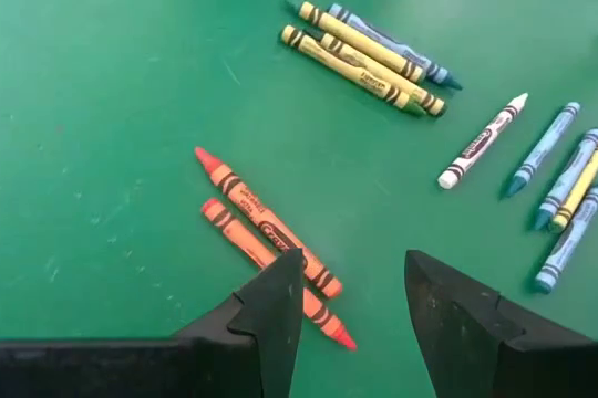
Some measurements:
- If you pan a magnifier upward starting at the photo's bottom edge, which of the yellow crayon at pixel (294, 38) or the red-orange crayon at pixel (279, 233) does it pass over first?
= the red-orange crayon
- Which side edge of the image, right or left, would the blue-green crayon at pixel (565, 117) reach if pushed sideways along the longest route out?
= left
- Sorting the yellow crayon at pixel (294, 38) and the red-orange crayon at pixel (279, 233) by pixel row counted from the top, largest first, which ends up first in the list: the red-orange crayon at pixel (279, 233) or the yellow crayon at pixel (294, 38)?
= the red-orange crayon
- To push the blue-green crayon at pixel (565, 117) away from the yellow crayon at pixel (294, 38), which side of the blue-green crayon at pixel (565, 117) does my hand go on, left or right, from the camera's view?
= left
